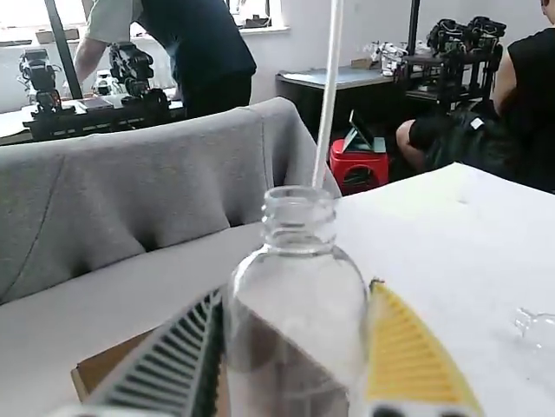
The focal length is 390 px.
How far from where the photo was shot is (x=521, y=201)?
60.0cm

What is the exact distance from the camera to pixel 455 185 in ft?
2.220

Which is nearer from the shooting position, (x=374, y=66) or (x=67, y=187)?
(x=67, y=187)

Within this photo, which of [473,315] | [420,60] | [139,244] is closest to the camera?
[473,315]

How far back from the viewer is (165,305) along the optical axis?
1.516 feet

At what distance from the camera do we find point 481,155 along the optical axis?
121.1cm

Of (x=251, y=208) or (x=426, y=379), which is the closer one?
(x=426, y=379)

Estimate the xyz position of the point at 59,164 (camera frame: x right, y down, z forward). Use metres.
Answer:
(-0.253, -0.053, 0.455)

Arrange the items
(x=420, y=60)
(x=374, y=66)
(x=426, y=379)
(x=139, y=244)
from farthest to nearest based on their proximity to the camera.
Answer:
(x=374, y=66), (x=420, y=60), (x=139, y=244), (x=426, y=379)

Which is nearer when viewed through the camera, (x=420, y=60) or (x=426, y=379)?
(x=426, y=379)

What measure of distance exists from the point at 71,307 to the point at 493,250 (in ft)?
1.731

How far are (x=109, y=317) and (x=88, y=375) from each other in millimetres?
128

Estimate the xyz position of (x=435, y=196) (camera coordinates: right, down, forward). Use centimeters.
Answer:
(25.8, -2.3, 64.5)

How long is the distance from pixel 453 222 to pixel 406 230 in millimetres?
71

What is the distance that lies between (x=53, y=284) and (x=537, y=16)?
3.300m

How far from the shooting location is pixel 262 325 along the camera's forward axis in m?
0.105

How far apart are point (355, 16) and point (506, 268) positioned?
9.381ft

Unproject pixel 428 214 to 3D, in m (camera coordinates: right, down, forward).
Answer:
(0.229, 0.005, 0.597)

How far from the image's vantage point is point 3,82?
1933 mm

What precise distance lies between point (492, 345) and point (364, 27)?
3.004 meters

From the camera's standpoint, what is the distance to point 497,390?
0.319m

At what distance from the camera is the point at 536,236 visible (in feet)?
1.679

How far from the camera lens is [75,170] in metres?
0.464
